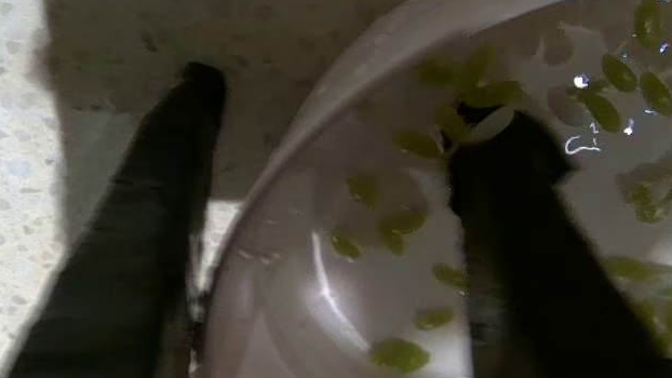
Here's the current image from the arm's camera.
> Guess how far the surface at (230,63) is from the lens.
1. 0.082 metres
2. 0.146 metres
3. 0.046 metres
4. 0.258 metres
2
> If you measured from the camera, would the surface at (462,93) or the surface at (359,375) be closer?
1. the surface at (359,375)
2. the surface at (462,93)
2
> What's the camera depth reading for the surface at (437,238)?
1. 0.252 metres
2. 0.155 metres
2
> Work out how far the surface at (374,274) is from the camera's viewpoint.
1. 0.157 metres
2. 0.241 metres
1
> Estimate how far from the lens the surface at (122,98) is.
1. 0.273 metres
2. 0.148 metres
2
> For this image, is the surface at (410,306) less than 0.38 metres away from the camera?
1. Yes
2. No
1
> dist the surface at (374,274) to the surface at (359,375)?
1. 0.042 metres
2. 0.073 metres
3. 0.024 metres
3
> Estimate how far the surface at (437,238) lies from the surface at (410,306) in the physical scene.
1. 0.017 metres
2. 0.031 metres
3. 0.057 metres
1
